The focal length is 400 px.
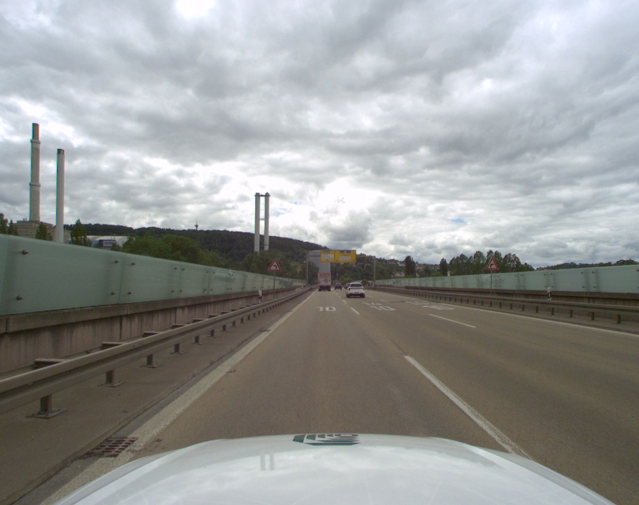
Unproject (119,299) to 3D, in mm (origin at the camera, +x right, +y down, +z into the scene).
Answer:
(-4010, 940, 7963)

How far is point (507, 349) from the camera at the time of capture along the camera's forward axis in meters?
9.07

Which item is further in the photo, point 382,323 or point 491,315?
point 491,315

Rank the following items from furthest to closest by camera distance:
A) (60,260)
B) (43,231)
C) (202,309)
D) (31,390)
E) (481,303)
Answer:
(43,231) > (481,303) > (202,309) > (60,260) > (31,390)

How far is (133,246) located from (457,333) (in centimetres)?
7120

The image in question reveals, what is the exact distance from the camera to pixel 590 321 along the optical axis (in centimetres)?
1452

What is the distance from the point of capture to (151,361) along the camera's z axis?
23.1 ft

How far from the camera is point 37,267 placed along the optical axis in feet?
18.4

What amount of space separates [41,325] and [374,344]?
6964 mm

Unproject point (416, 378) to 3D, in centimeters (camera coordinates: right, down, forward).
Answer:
(156, 201, 632)

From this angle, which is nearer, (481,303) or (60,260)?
(60,260)

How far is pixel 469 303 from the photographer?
27932 millimetres

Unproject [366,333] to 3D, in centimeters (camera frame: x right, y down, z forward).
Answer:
(147, 250, 1231)

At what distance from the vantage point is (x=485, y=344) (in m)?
9.91

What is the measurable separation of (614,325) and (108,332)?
14.6 meters

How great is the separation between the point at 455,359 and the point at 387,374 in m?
2.11

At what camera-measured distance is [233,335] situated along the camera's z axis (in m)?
11.5

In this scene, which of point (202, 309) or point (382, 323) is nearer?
point (202, 309)

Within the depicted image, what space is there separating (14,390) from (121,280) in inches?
177

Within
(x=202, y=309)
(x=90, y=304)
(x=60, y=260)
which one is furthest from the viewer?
(x=202, y=309)

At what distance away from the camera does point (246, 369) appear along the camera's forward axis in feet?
23.3

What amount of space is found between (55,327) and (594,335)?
13.1 m

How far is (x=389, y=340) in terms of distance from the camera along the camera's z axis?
10.6 meters
